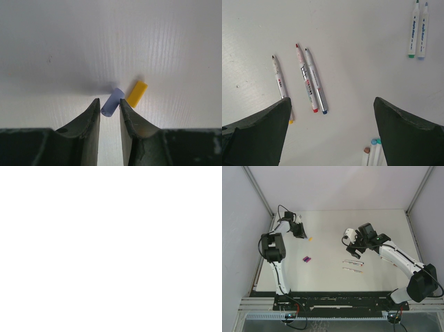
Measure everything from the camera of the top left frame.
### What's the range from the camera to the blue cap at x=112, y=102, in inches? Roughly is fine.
around 6 inches

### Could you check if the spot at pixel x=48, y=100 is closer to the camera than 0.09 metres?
no

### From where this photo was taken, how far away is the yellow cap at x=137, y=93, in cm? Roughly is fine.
around 17 centimetres

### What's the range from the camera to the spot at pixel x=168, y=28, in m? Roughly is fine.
around 0.15 metres

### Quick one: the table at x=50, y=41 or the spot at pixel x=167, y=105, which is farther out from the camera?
the spot at pixel x=167, y=105

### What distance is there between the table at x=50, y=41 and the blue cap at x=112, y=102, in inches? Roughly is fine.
around 3 inches

